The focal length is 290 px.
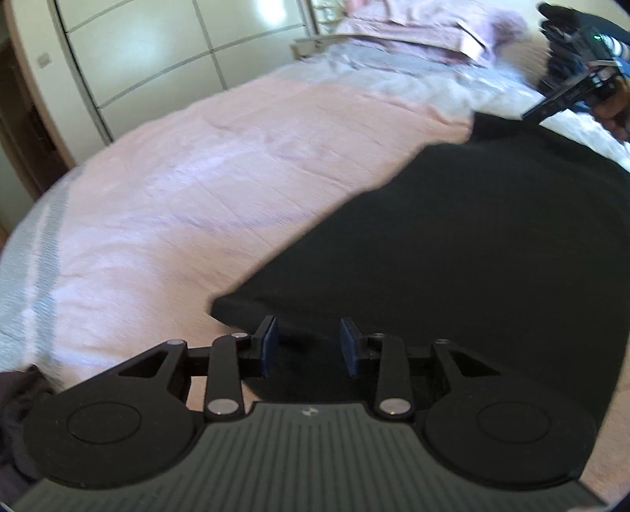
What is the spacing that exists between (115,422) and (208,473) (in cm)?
2.6

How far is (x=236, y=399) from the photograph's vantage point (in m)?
0.065

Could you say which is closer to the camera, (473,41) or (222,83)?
(473,41)

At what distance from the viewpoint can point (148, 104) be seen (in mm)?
1660

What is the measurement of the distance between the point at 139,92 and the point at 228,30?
2.558ft

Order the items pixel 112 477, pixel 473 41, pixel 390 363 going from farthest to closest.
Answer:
pixel 473 41, pixel 390 363, pixel 112 477

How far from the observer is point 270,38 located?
5.845ft

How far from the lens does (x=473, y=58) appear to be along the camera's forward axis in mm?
696

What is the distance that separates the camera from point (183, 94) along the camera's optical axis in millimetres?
1778

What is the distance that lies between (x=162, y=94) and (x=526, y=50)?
2136 millimetres

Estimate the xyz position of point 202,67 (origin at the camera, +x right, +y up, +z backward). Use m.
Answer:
(-0.792, 1.381, -1.738)

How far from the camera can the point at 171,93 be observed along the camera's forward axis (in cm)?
172.0

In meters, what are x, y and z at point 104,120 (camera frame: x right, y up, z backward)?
(-1.422, 0.941, -1.518)

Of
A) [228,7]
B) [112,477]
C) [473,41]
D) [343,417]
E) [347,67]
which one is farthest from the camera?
[228,7]

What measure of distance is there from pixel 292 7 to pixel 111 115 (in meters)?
1.506

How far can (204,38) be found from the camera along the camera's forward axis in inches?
63.57

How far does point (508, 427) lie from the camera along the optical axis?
4.7 centimetres

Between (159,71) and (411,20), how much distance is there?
169.0 cm

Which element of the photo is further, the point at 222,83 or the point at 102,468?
the point at 222,83

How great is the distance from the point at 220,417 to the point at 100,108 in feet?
7.387

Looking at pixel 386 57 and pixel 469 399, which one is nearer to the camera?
pixel 469 399

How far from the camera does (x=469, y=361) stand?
8.4cm

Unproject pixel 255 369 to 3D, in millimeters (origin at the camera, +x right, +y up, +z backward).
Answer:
(-20, -39, -99)
